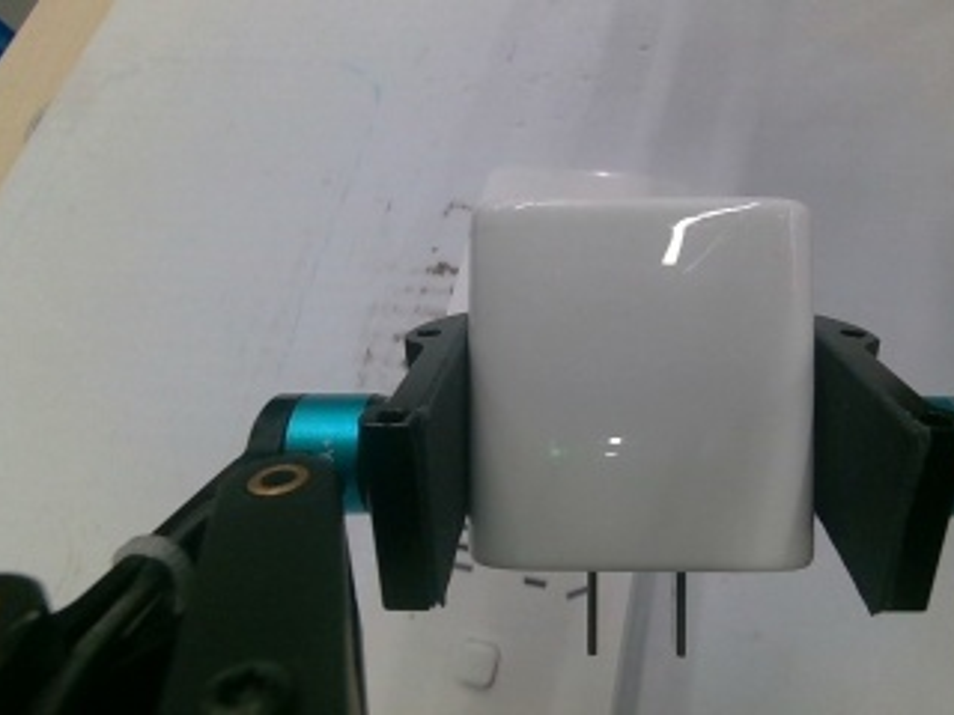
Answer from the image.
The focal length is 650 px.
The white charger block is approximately 4.8cm in width.
